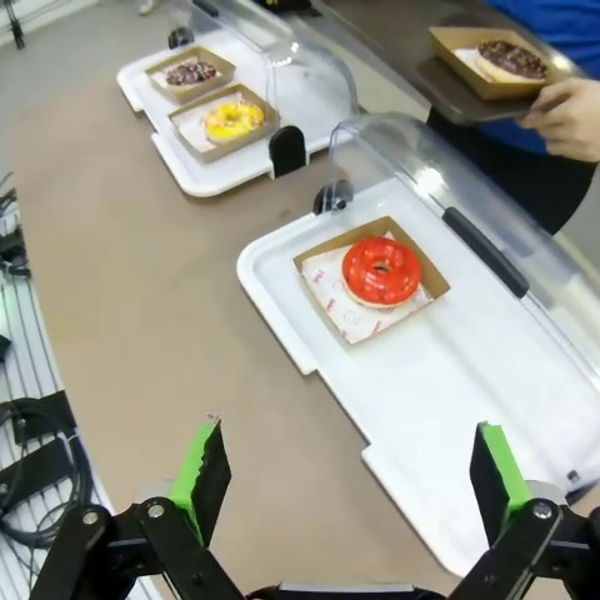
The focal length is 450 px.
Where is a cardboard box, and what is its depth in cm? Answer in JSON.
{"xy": [180, 94], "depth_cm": 69.4}
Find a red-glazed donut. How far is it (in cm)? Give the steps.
Pixel: (380, 268)
Edges: (343, 272), (420, 272)
Span in the image = 420 - 343 = 77 px
Actual span ~ 9.1 cm
Distance from the camera = focal length * actual span / span in the image = 450 * 9.1 / 77 = 53.2 cm
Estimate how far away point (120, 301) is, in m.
0.523
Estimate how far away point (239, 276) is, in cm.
51.6
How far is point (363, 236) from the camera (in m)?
0.563
